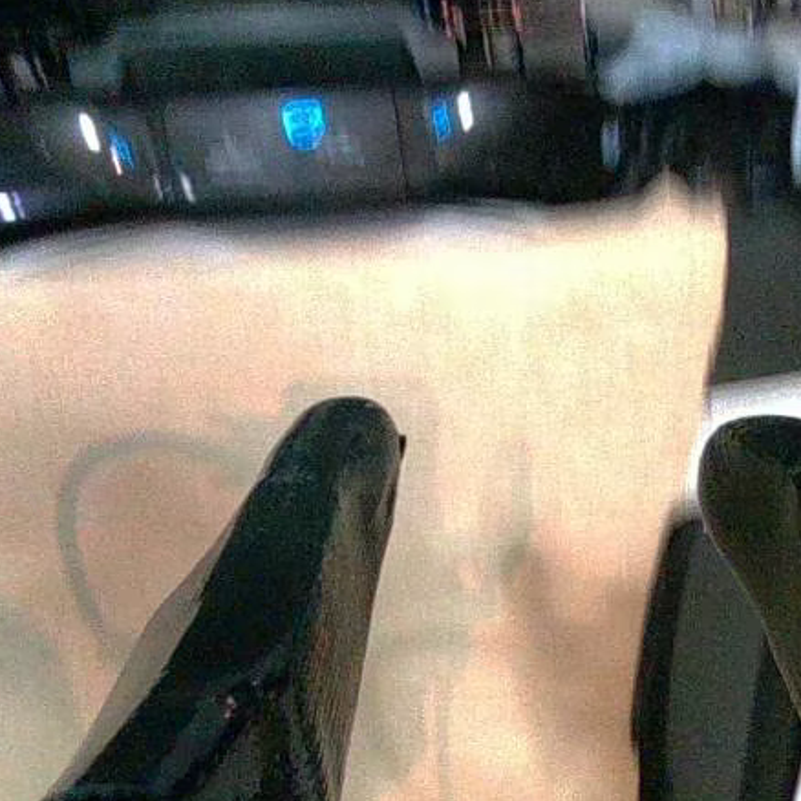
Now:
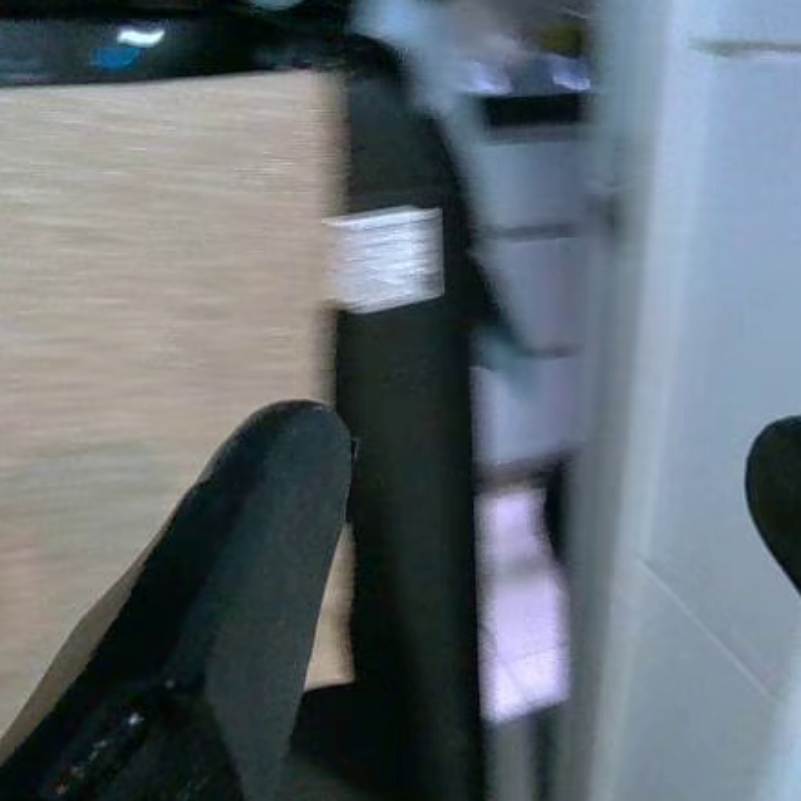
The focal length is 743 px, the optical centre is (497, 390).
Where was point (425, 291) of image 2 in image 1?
hidden
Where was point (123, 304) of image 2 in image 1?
hidden
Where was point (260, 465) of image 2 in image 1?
on the gripper
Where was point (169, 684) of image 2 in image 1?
on the gripper
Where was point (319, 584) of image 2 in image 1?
on the gripper
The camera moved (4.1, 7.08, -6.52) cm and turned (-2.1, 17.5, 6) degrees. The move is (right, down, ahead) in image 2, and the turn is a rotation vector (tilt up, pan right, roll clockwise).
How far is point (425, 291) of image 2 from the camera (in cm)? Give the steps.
Match in image 1: hidden, so can't triangulate
Depth ~ 33.1 cm
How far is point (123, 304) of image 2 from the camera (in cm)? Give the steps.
Match in image 1: hidden, so can't triangulate
Depth ~ 28.1 cm
